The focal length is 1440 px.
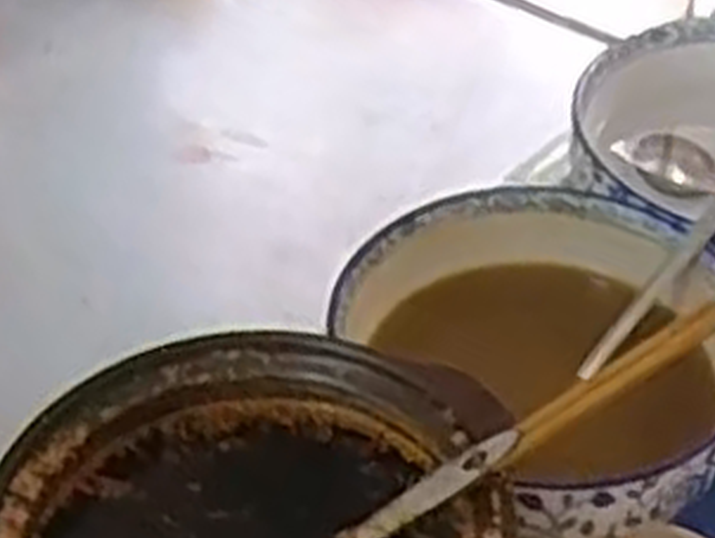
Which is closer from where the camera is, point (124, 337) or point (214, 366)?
point (214, 366)

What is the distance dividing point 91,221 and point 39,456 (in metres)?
1.542

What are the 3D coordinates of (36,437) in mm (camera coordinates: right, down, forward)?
(-143, 75, 643)

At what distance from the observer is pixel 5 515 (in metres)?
0.618

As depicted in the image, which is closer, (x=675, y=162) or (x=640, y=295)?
(x=640, y=295)

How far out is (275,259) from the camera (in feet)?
6.957

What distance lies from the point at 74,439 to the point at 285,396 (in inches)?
4.07

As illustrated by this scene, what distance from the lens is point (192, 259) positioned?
7.030 feet

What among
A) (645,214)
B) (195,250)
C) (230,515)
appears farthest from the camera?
(195,250)

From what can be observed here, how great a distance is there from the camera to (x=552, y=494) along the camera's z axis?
2.253 ft

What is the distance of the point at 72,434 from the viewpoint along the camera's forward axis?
65.0 centimetres

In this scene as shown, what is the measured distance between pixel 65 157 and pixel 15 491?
1609 millimetres

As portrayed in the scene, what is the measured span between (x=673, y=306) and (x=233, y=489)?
29.7 centimetres

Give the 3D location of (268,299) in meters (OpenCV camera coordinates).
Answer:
(-0.130, 0.046, 2.121)

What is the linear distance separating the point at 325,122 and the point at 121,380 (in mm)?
1684

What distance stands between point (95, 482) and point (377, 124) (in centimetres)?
176.3

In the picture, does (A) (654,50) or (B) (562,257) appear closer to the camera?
(B) (562,257)

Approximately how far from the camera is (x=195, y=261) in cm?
214.1

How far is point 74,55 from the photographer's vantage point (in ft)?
7.626

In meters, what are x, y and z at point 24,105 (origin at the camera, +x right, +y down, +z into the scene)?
(-0.502, -0.245, 2.215)

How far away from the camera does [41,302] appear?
2180 mm

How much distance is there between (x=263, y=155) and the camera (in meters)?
2.276

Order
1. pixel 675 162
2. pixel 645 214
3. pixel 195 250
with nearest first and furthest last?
pixel 645 214 → pixel 675 162 → pixel 195 250
